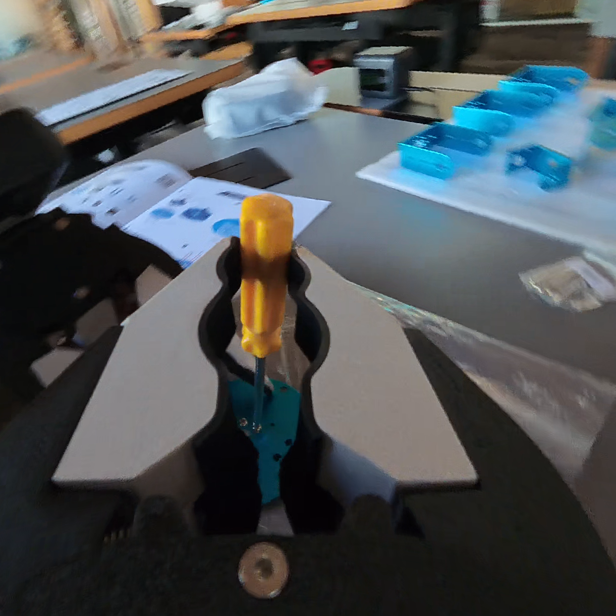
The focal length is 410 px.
Q1. Find out if the white board at (494,193) is farther than 700 millimetres from the camera
Return a boolean.
A1. False

Q2. Find out if the spot at (553,171) is farther than 500 millimetres from the camera
Return a boolean.
A2. False

Q3. Find out if the disc at (271,418) is farther than 300 millimetres from the camera
Return a boolean.
A3. False

Q4. Find out if the spot at (183,482) is farther than 200 millimetres from the camera
Return a boolean.
A4. False

Q5. Find out if the open booklet at (195,209) is farther than 200 millimetres from the camera
Return a boolean.
A5. True

